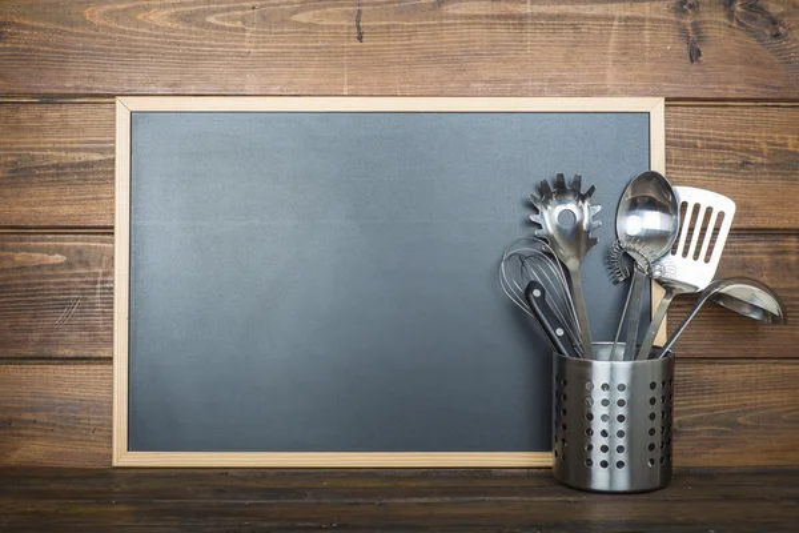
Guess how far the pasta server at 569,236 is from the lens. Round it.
That's 127cm.
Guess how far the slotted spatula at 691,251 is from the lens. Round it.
That's 127cm.
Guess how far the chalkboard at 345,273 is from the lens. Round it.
That's 130cm.
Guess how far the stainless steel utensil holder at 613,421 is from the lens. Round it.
That's 121cm.
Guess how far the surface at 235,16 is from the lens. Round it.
That's 131cm.
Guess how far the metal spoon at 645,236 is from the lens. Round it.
That's 127cm.
